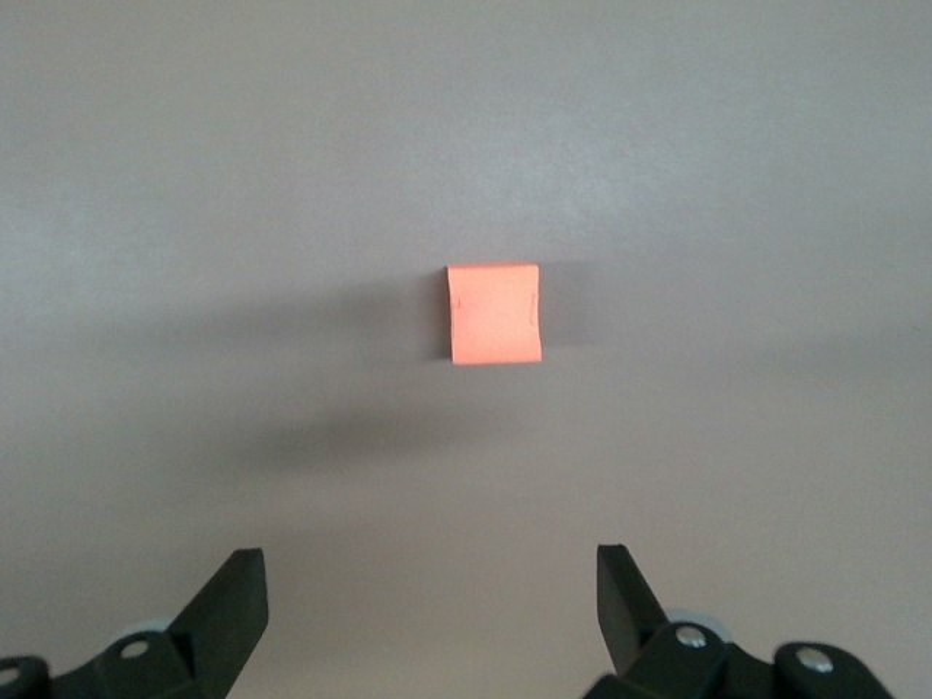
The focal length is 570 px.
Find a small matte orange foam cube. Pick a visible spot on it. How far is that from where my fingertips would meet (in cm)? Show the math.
Where the fingertips would meet: pixel (432, 557), depth: about 16.4 cm
Small matte orange foam cube: pixel (492, 297), depth: about 38.2 cm
Forward = object depth - fingertip depth = 38.2 - 16.4 = 21.8 cm
Right of the fingertips: about 2.6 cm
Down from the fingertips: about -9.6 cm
Distance = sqrt(forward^2 + right^2 + down^2) = sqrt(21.8^2 + 2.6^2 + (-9.6)^2) = 24.0 cm
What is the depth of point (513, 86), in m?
0.390
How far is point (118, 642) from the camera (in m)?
0.105
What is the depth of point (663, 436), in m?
0.441
